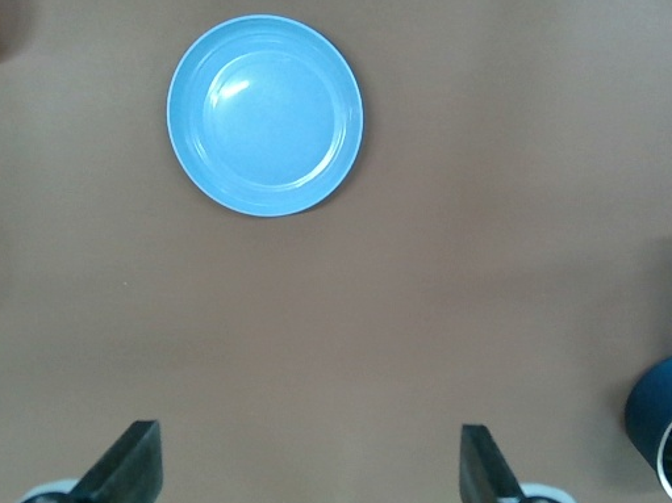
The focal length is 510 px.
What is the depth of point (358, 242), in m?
0.568
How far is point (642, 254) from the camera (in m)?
0.567
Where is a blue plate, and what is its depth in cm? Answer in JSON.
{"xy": [266, 116], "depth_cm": 52.8}
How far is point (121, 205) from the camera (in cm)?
56.1
